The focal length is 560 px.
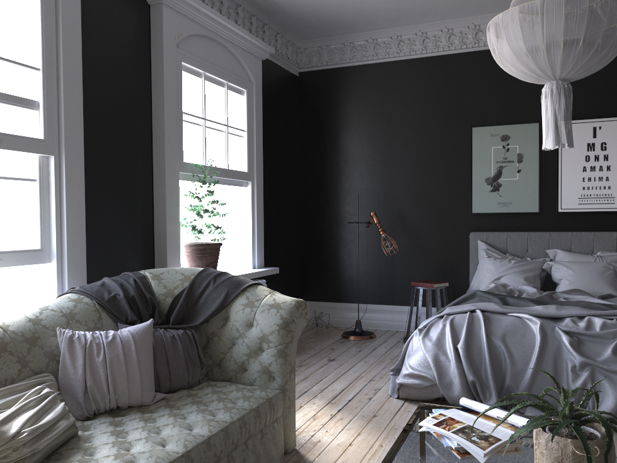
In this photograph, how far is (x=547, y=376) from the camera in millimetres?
4037

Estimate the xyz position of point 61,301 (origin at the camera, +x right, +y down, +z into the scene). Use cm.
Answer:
(-145, 41, 326)

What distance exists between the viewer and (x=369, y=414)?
4163 mm

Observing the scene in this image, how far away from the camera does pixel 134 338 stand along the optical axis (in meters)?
3.10

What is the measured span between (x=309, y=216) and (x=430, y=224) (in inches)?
66.0

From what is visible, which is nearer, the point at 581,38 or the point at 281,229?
the point at 581,38

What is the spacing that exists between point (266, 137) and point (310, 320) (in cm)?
262

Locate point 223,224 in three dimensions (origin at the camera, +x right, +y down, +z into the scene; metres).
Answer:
(-1.00, -0.08, 6.55)

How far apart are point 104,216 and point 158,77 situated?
134 centimetres

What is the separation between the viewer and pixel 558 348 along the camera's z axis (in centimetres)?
412

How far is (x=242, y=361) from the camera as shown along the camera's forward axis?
353 cm

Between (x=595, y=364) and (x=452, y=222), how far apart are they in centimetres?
334

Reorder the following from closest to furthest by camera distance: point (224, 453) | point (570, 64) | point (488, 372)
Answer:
1. point (224, 453)
2. point (570, 64)
3. point (488, 372)

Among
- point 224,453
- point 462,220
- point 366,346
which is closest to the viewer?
point 224,453

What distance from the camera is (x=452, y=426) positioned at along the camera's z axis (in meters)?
2.12

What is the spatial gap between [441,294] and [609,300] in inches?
86.2

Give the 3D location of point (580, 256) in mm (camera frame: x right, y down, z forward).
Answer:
(3013, 277, 6208)

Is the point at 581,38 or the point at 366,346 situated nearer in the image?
the point at 581,38

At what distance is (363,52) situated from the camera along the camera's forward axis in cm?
741

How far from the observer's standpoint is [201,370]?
3477 mm

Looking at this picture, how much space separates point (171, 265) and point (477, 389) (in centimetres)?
270

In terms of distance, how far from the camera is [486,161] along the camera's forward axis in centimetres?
684

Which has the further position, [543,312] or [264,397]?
[543,312]
